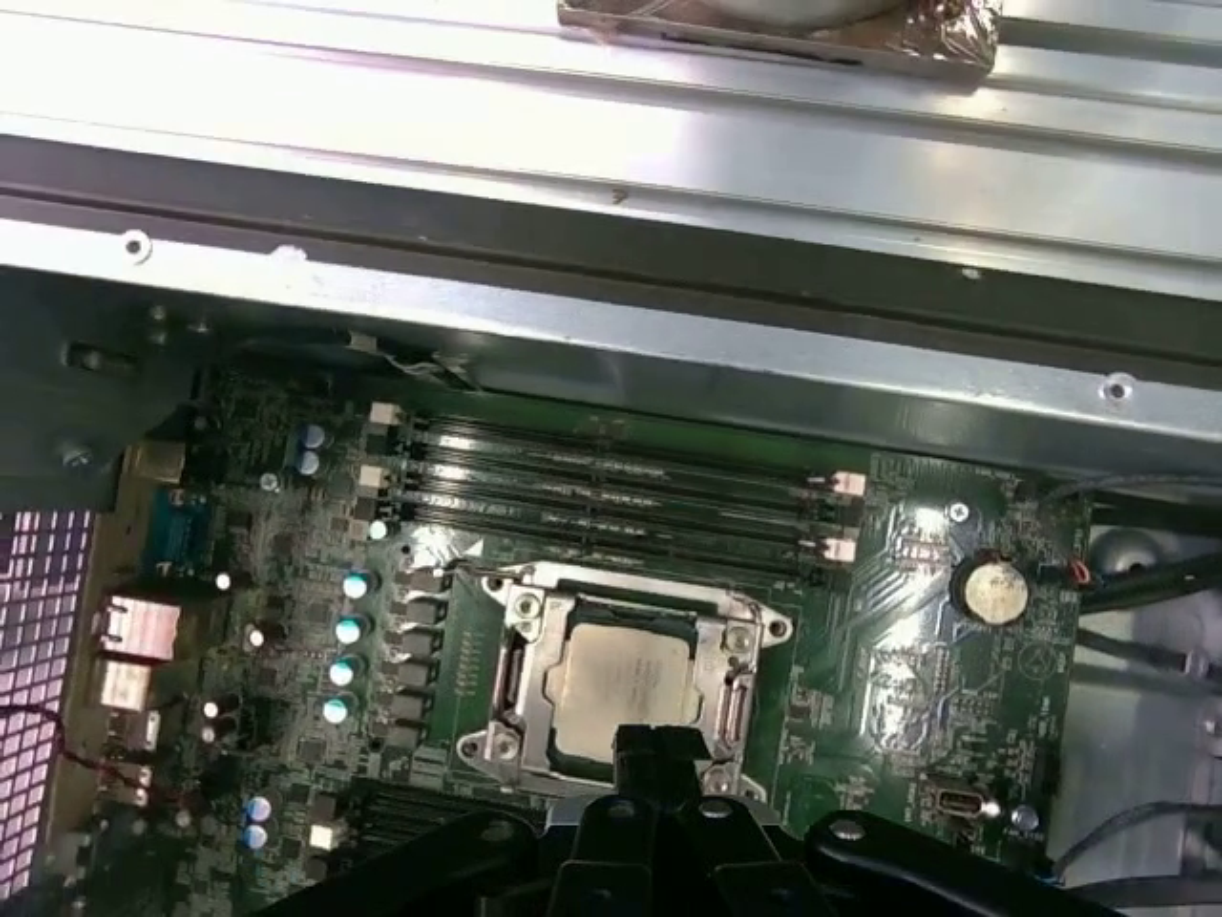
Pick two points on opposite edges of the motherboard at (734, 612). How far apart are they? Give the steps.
Actual size ≈ 29.5 cm
Edges: (165, 646), (1076, 592)
Size in the image = sqrt((1076 - 165)^2 + (646 - 592)^2) = 913 px
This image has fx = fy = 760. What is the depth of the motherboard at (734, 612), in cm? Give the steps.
Distance = focal length * actual size / size in the image = 760 * 29.5 / 913 = 24.6 cm
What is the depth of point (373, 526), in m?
0.253
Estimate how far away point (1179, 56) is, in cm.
26.4
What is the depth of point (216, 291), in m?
0.110
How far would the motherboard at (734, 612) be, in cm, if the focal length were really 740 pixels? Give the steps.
Distance = focal length * actual size / size in the image = 740 * 29.5 / 913 = 23.9 cm
